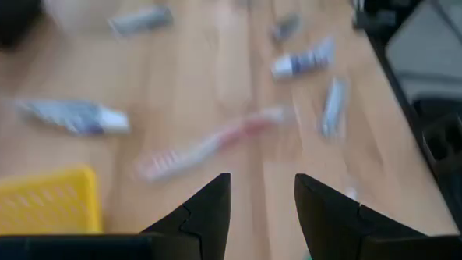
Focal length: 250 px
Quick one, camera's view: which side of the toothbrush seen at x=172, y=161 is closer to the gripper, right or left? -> right
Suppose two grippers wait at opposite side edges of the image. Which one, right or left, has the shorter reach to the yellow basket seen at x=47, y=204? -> left
